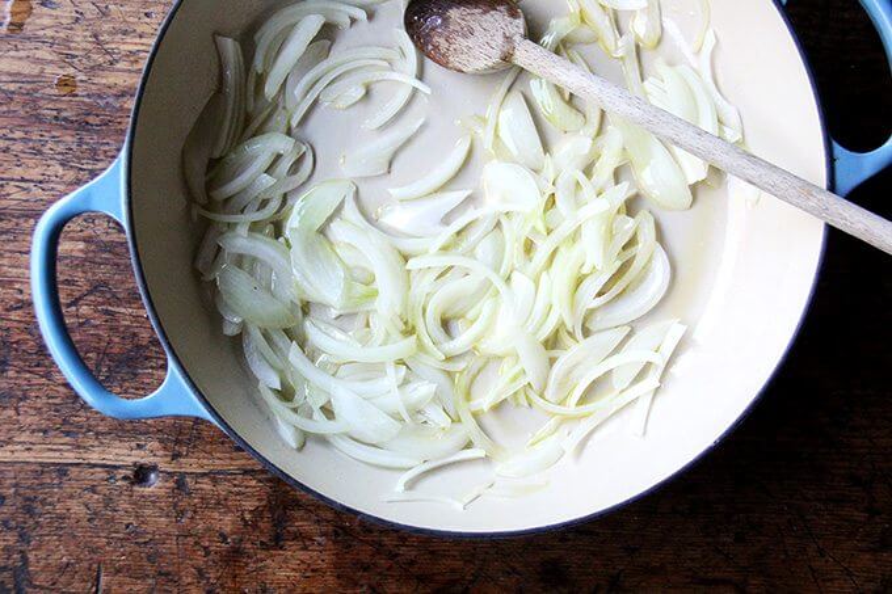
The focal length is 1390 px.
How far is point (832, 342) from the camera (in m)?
0.65
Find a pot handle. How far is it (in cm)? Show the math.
Pixel: (55, 320)
Endpoints: (55, 205), (134, 417)
Size in pixels = √((134 - 55)² + (417 - 205)²) = 226 px
Actual size ≈ 9.5 cm
Depth = focal length × actual size / size in pixels = 1390 × 9.5 / 226 = 58.4 cm
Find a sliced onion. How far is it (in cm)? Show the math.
Pixel: (291, 53)
Endpoints: (265, 95), (316, 15)
Size in pixels = √((316 - 265)² + (95 - 15)²) = 95 px
Actual size ≈ 4.4 cm
Depth = focal length × actual size / size in pixels = 1390 × 4.4 / 95 = 64.4 cm
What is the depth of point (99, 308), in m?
0.65
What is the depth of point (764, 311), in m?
0.63
